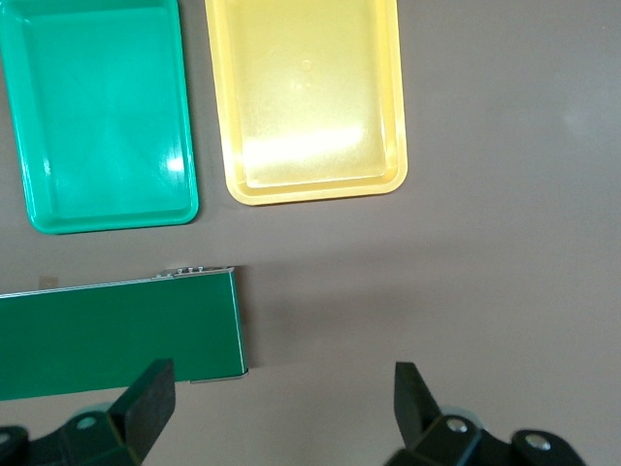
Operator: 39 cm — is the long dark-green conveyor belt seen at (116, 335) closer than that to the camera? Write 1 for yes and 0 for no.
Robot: 0
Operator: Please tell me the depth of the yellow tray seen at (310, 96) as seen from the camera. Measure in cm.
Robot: 55.9 cm or so.
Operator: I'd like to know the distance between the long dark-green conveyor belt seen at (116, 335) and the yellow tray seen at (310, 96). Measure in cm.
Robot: About 44.3 cm apart.
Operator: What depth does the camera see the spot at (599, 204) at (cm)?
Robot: It's 58.2 cm away.
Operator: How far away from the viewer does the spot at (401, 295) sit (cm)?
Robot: Depth: 59.4 cm.
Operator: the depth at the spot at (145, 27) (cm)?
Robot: It's roughly 54.7 cm from the lens.
